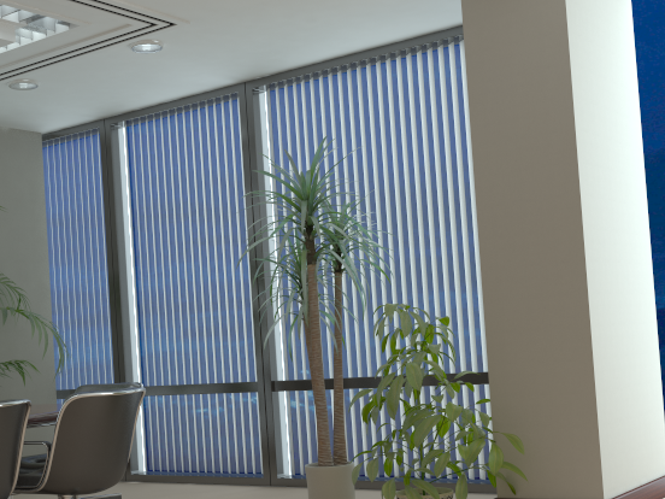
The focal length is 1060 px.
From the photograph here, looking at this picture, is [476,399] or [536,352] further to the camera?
[476,399]

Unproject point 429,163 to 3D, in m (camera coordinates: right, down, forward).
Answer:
(0.65, -0.58, 7.25)

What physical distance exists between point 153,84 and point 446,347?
115 inches

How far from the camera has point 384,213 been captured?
7518 millimetres

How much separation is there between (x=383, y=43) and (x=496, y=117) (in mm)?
1642

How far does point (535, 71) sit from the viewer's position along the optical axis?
585 cm

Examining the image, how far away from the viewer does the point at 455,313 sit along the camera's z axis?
7.18m

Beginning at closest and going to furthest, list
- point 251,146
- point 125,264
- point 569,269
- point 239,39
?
point 569,269 < point 239,39 < point 251,146 < point 125,264

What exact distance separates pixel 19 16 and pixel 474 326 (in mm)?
3438

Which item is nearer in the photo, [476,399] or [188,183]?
[476,399]

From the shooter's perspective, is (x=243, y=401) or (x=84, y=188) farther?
(x=84, y=188)

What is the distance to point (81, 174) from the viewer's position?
9.27 meters

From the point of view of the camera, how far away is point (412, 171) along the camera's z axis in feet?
24.3

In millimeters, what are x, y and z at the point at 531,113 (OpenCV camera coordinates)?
(1072, -727, 5850)

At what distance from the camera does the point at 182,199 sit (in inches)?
338

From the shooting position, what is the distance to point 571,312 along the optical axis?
568cm

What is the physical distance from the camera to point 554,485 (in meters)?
5.69

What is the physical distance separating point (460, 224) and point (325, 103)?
4.71ft

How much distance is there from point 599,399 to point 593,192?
1116 mm

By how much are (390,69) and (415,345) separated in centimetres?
224

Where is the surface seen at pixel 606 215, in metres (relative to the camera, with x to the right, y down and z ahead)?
(1.51, -0.19, 5.98)

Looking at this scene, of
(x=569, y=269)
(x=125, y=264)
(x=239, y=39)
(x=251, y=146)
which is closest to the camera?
(x=569, y=269)

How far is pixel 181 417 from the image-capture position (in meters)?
8.52
